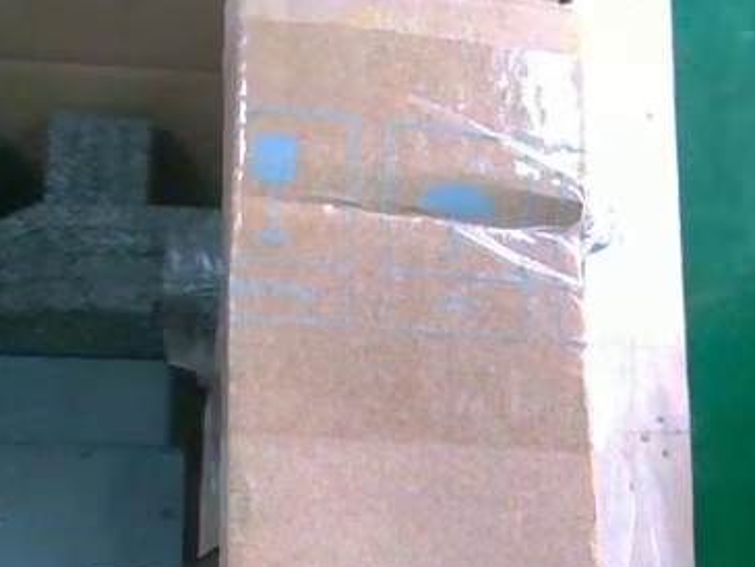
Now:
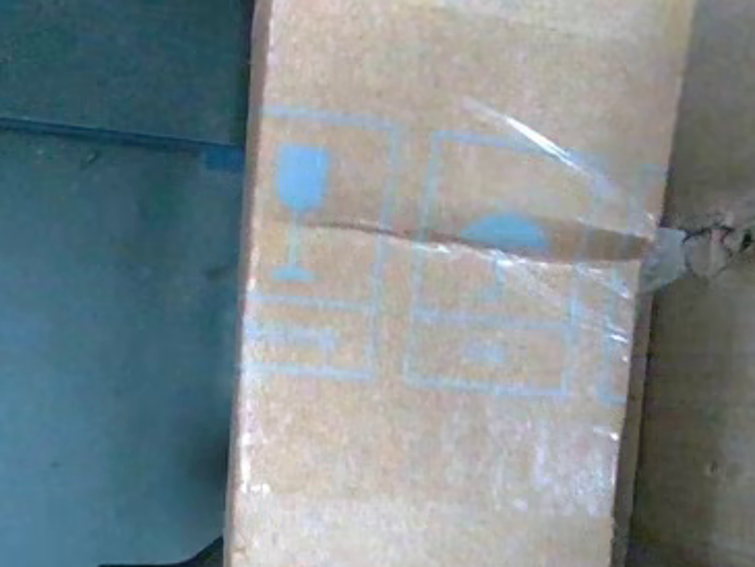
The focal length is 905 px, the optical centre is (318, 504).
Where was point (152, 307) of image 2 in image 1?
[126, 536]
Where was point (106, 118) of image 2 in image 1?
[95, 434]
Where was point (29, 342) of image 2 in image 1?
[53, 562]
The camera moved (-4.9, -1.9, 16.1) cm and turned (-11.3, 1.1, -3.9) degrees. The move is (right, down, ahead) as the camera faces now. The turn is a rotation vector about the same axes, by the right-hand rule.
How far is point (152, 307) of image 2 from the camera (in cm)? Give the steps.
Same point in image 1: (126, 536)
Lens distortion: small
With the camera's turn undone = (126, 536) rotated by (11.3, -1.1, 3.9) degrees = (109, 342)
Disparity in x = 109 - 152 = -43 px
Pixels from centre = 109 - 318 = -209 px
Depth = (focal length * move right - pixels from centre * move ahead) / disparity = (905 * (-4.9) - (-209) * 16.1) / (-43) = (-4434.5 - (-3364.9)) / (-43) = -1069.6 / (-43) = 24.9 cm
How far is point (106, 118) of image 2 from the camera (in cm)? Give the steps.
Same point in image 1: (95, 434)
Lens distortion: small
With the camera's turn undone = (95, 434) rotated by (11.3, -1.1, 3.9) degrees = (79, 232)
Disparity in y = 232 - 118 = 114 px
Pixels from centre = 232 - 504 = -272 px
Depth = (focal length * move down - pixels from centre * move ahead) / disparity = (905 * (-1.9) - (-272) * 16.1) / 114 = (-1719.5 - (-4379.2)) / 114 = 2659.7 / 114 = 23.3 cm
